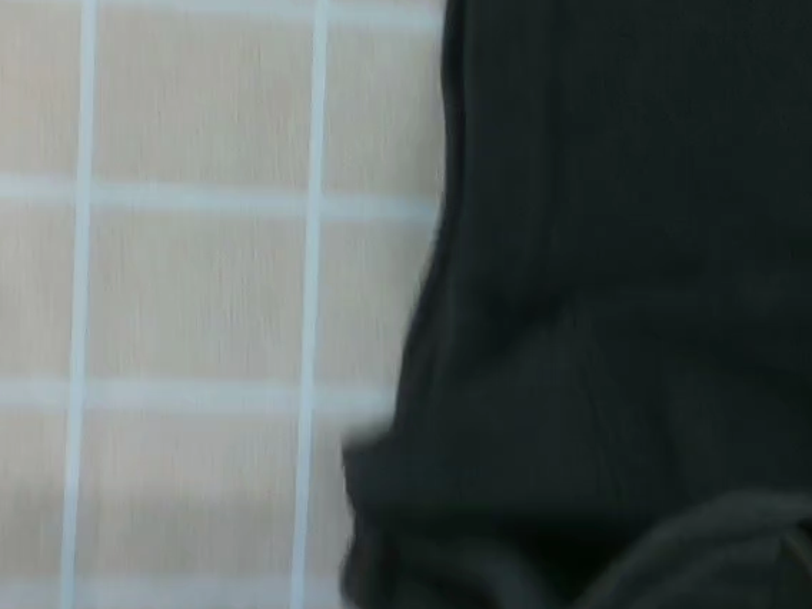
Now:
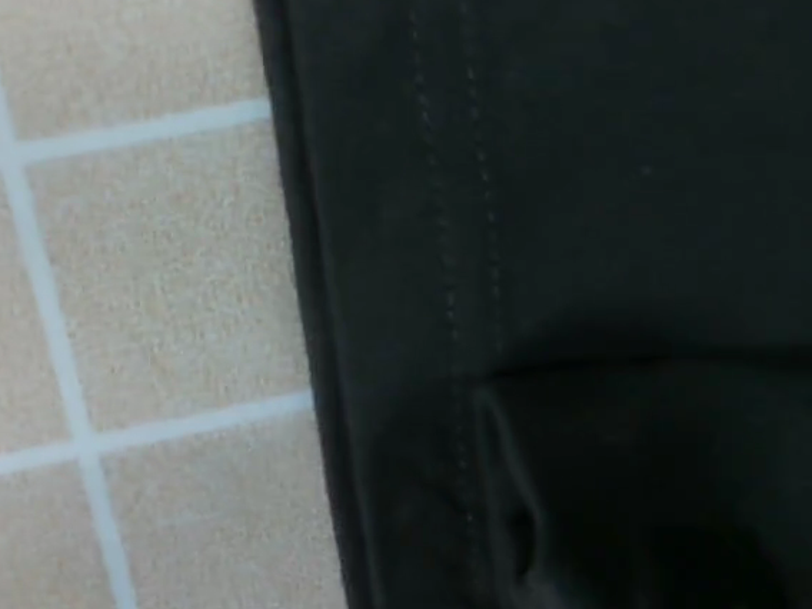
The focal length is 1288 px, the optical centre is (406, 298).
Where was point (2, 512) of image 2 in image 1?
out of view
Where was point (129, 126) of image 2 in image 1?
out of view
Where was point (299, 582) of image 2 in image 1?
out of view
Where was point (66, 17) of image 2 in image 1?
out of view
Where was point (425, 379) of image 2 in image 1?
out of view
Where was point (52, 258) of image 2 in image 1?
out of view
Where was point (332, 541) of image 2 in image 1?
out of view
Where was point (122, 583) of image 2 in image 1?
out of view
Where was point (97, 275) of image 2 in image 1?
out of view
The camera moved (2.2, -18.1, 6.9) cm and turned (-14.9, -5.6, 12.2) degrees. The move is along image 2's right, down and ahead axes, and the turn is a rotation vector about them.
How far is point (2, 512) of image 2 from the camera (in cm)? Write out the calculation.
In image 1: out of view, so can't triangulate
Depth by eye ≈ 16.9 cm
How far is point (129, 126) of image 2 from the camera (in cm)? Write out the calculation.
In image 1: out of view, so can't triangulate
Depth by eye ≈ 15.9 cm
